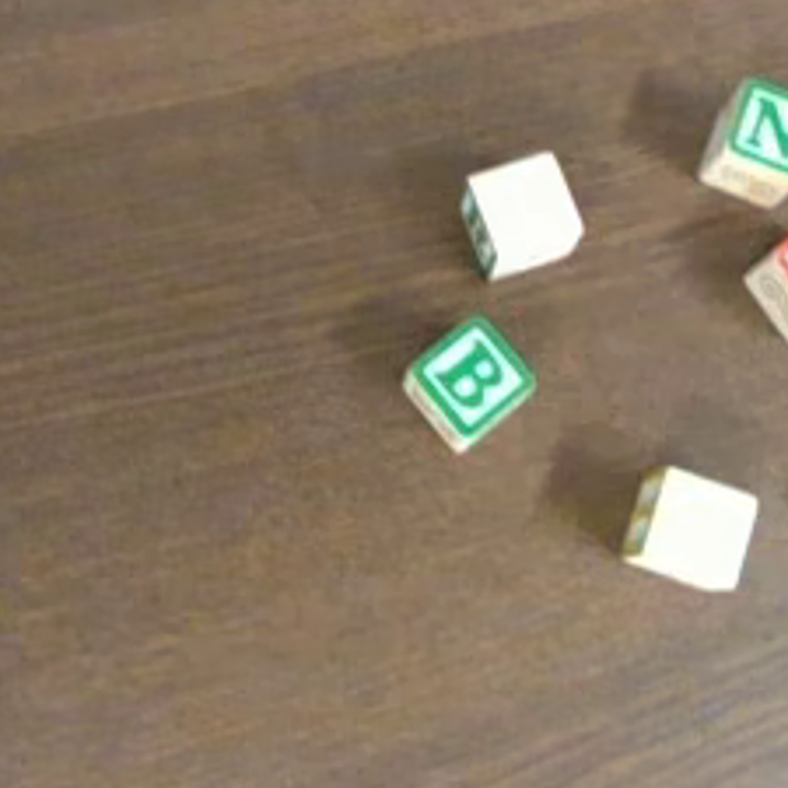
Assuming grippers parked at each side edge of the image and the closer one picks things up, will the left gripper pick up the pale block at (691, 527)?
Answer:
No
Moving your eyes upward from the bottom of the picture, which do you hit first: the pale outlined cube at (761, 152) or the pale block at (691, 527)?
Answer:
The pale block
